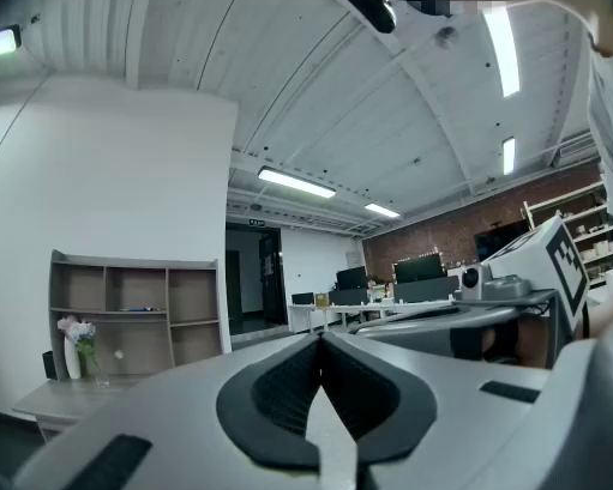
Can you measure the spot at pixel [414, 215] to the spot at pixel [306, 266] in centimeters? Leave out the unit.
329
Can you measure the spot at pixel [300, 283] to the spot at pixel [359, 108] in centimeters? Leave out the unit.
372
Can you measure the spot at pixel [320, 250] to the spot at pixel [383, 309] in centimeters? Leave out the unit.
290
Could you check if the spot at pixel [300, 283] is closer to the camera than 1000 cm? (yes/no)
yes
